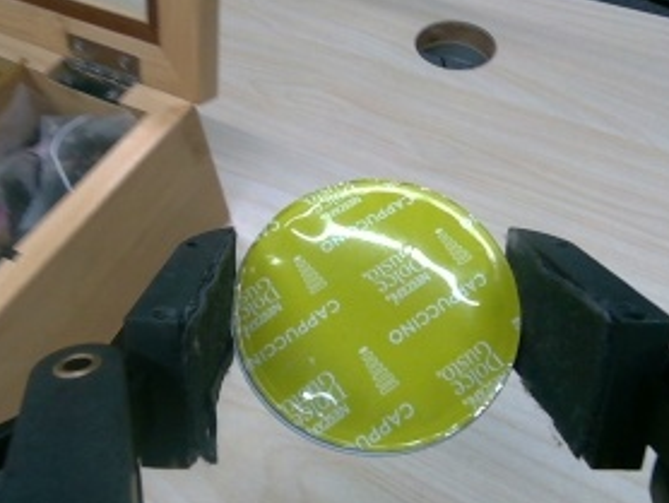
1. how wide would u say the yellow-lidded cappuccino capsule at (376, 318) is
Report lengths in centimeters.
Around 4.6 cm across.
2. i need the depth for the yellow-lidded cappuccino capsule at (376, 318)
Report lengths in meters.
0.082 m or so.
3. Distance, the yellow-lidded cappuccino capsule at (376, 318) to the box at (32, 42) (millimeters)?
My estimate is 214 mm.
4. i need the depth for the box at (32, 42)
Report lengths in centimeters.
That's 22.2 cm.
